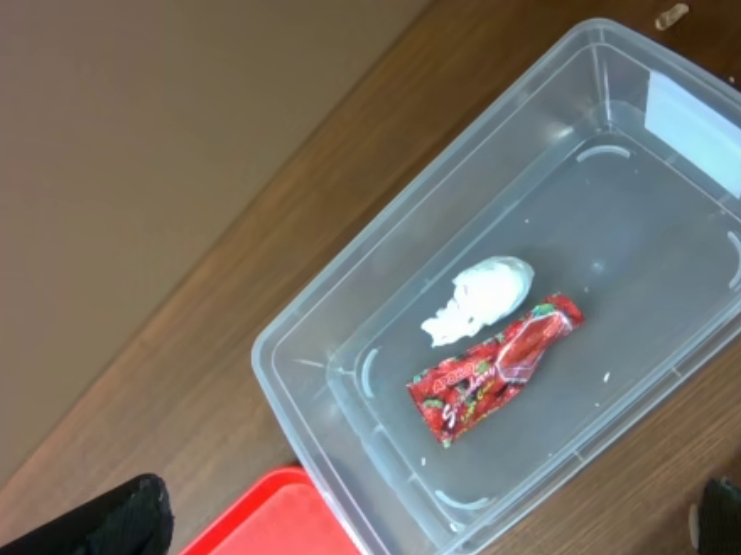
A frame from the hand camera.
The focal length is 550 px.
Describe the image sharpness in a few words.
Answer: Slightly soft and a bit grainy.
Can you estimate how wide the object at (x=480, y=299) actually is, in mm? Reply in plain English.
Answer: A gripper closing on the object at (x=480, y=299) needs an opening of about 44 mm.
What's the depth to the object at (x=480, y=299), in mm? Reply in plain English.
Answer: The object at (x=480, y=299) has a depth from the camera of 392 mm.
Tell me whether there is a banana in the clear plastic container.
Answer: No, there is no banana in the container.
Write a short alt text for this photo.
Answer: A clear plastic bin on a wooden surface holds a red printed wrapper and a small white object.
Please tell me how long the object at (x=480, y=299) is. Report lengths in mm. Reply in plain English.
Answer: From one end to the other, the object at (x=480, y=299) is roughly 92 mm.
